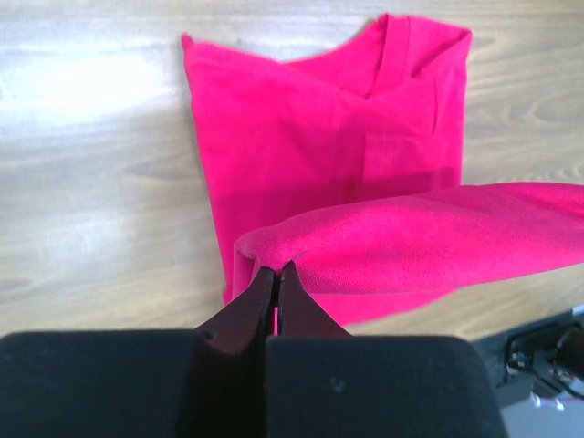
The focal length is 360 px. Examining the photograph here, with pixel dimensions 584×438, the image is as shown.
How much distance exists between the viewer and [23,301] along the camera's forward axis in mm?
258

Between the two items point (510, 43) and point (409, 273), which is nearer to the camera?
point (409, 273)

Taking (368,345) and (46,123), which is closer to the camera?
(368,345)

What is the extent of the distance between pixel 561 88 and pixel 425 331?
0.286m

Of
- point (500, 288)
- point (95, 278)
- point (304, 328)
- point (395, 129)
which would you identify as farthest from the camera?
point (500, 288)

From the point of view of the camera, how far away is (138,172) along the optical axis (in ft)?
0.838

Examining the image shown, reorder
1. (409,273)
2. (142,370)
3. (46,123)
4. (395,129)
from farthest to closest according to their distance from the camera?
(395,129) → (46,123) → (409,273) → (142,370)

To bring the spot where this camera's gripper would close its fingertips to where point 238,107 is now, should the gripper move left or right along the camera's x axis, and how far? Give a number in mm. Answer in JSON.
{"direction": "left", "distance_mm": 34}

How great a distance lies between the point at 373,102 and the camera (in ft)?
0.942

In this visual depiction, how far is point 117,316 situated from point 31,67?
184 mm

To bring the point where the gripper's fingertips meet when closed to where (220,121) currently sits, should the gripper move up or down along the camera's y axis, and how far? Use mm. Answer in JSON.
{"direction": "up", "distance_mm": 88}

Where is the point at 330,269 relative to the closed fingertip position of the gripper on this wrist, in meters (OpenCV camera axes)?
(0.022, 0.004, 0.012)

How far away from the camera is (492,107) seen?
0.334 meters

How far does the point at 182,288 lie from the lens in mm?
293

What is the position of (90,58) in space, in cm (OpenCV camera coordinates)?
(-13.1, -10.6, 22.6)

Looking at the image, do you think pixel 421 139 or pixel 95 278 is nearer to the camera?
pixel 95 278

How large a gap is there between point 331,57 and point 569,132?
11.24 inches

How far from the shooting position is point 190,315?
11.90 inches

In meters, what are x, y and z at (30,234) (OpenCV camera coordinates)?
(-0.184, 0.007, 0.246)

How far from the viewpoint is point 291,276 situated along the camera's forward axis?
0.392 ft

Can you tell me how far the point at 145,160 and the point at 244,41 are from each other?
0.110 meters

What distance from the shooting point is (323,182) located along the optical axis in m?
0.295

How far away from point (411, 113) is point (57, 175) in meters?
0.275

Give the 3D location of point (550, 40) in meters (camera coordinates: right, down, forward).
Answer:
(0.241, -0.172, 0.332)

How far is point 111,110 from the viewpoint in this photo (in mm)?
239

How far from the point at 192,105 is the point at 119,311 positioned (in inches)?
6.71

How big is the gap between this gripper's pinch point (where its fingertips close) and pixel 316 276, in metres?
0.019
